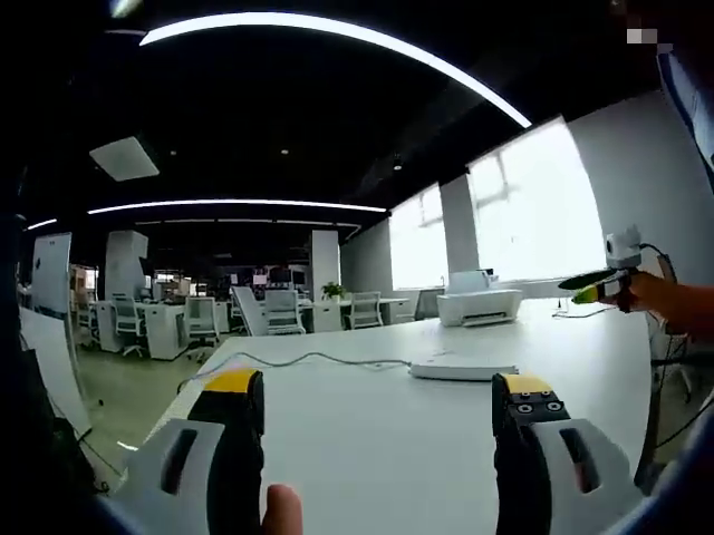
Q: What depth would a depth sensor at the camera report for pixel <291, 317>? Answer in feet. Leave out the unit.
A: 9.8
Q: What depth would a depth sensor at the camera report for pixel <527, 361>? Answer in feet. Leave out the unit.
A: 1.4
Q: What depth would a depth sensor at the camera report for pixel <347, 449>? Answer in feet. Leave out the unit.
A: 0.7
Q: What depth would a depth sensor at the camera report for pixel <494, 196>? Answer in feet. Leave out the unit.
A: 9.1
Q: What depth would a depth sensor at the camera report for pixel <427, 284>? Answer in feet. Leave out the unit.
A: 13.7
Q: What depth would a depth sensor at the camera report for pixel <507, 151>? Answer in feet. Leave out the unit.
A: 8.1
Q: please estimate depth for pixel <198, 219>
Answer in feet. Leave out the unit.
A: 14.3
